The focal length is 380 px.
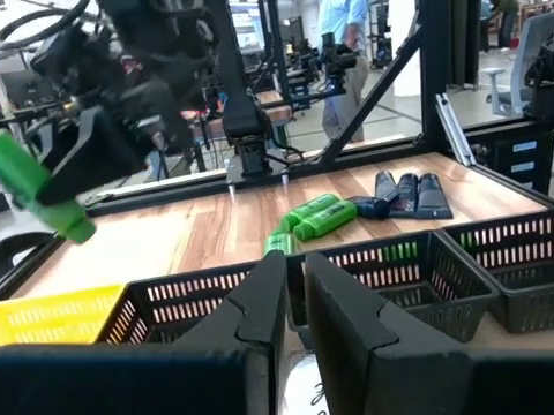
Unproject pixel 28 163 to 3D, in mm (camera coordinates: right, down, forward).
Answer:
(-165, -30, 240)

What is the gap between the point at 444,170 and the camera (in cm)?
78.3

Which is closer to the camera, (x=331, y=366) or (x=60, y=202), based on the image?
(x=331, y=366)

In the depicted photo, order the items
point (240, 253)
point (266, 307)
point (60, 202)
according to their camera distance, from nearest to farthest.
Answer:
point (266, 307) → point (60, 202) → point (240, 253)

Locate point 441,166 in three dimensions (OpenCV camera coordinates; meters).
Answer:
(0.349, -0.087, 0.808)

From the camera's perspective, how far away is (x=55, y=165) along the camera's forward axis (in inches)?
10.48

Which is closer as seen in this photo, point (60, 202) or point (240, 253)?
point (60, 202)

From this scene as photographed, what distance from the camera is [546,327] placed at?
1.011ft

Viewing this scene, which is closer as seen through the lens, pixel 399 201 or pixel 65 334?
pixel 65 334

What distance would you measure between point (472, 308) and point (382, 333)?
0.277 m

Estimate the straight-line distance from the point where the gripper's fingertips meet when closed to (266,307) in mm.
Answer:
40

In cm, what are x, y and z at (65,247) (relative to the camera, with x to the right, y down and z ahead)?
(-45.3, 8.5, 77.6)

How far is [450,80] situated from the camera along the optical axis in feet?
2.818

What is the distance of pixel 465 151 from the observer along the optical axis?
79.8 cm

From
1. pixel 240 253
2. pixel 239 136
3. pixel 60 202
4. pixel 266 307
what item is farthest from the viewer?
pixel 239 136

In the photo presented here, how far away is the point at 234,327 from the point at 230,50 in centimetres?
66.3

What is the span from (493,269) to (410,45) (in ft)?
1.985

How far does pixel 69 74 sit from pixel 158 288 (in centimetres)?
24.4

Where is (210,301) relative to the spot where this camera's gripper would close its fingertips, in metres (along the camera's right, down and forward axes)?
(-0.083, 0.089, 0.320)

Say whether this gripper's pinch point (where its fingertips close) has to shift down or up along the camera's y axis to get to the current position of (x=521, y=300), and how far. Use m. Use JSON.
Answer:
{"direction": "down", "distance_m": 0.051}

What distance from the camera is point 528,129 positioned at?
86.4 cm

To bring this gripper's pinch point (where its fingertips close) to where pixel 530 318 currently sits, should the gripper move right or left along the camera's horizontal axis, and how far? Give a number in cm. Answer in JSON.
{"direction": "right", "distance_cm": 19.5}

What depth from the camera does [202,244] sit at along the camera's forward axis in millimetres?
683

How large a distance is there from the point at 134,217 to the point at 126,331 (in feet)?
1.812

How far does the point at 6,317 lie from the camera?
0.392 meters

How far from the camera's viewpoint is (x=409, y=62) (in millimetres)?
878

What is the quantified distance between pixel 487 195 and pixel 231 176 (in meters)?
0.563
